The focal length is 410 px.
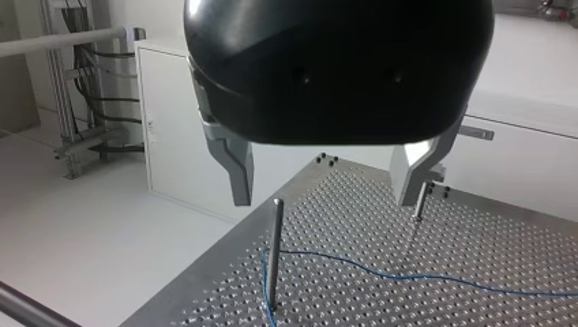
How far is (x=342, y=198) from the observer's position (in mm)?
776

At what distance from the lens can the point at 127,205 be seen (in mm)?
1887

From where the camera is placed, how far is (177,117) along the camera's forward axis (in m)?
1.72

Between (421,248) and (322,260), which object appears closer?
(322,260)

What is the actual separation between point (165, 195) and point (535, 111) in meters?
1.53

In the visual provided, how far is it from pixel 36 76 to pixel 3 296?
2323 mm

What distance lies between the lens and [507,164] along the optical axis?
120.1cm

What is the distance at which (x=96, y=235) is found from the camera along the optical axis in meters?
1.69

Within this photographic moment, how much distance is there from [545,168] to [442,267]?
29.33 inches

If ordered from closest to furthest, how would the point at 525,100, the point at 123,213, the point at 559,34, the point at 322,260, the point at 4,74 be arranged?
1. the point at 322,260
2. the point at 559,34
3. the point at 525,100
4. the point at 123,213
5. the point at 4,74

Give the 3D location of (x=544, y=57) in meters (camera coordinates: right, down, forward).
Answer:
(0.780, -0.369, 1.292)

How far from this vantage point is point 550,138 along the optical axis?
113.0 cm

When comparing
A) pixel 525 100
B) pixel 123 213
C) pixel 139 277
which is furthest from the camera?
pixel 123 213

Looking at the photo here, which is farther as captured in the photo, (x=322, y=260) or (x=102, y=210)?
(x=102, y=210)

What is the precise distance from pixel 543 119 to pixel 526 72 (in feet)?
0.72

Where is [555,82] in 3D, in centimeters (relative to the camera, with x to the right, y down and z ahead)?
(82.3, -29.6, 130.5)

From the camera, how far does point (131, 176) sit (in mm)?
2124

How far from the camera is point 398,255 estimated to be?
63.4cm

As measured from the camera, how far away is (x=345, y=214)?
0.72 metres

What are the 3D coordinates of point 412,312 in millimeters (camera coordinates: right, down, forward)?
(151, 174, 530)

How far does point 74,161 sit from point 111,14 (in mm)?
729

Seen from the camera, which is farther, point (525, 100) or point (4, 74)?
point (4, 74)

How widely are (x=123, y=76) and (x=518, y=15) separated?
169.9 cm
